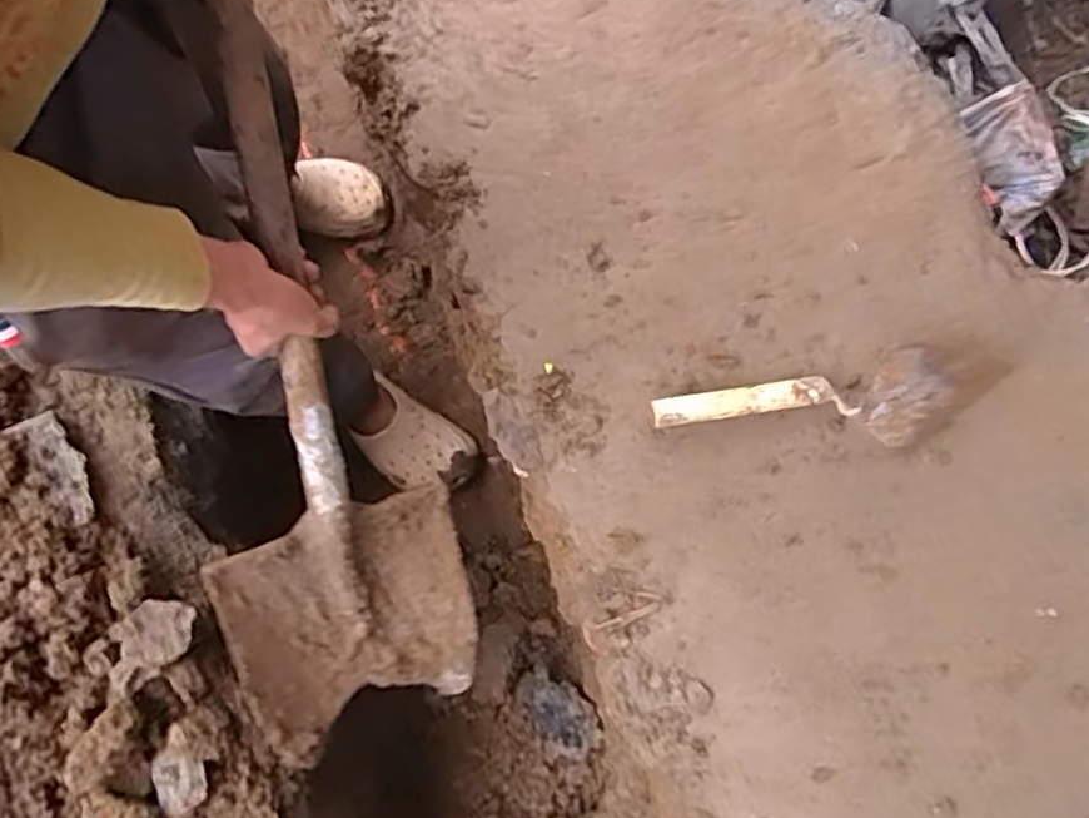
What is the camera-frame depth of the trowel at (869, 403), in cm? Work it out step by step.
Opposite edges: (658, 430), (1000, 361)
Physical size across the line of sight ≈ 31.2 cm
Size in pixels = √((1000 - 658)² + (430 - 361)²) = 349 px
Focal length ≈ 830 px
Distance = focal length · physical size / size in pixels = 830 · 31.2 / 349 = 74.2 cm
